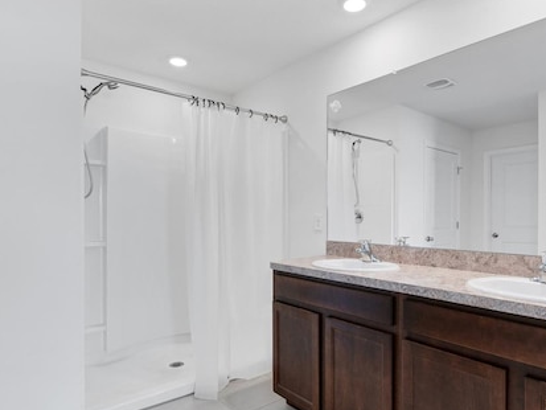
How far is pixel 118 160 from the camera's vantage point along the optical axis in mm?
3103

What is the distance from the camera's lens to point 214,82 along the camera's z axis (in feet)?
11.3

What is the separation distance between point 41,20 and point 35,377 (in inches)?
70.0

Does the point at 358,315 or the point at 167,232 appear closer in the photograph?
the point at 358,315

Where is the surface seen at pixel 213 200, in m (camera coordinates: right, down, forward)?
(-0.40, -0.03, 2.57)

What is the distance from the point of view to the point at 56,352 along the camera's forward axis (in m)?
1.91

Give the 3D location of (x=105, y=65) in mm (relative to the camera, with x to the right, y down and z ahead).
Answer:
(-1322, -1101, 3064)

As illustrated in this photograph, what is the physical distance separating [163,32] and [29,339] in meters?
1.98

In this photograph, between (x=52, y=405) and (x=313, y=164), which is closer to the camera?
(x=52, y=405)

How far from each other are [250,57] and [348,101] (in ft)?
2.88

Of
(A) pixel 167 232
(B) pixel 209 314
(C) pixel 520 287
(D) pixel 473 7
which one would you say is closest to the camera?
(C) pixel 520 287

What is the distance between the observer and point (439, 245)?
6.68 ft

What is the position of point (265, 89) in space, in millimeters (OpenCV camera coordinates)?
(-58, -998, 3269)

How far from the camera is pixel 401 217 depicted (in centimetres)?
224

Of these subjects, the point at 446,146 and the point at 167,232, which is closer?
the point at 446,146

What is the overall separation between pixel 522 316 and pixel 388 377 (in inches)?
26.0

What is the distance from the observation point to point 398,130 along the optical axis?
227 cm

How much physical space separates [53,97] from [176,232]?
65.7 inches

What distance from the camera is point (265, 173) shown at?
2.86 metres

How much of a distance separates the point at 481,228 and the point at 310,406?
1.33 metres

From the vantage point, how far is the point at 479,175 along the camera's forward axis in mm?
1922

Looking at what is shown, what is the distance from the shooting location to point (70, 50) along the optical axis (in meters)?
2.03

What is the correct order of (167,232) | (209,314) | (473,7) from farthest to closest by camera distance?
(167,232) → (209,314) → (473,7)
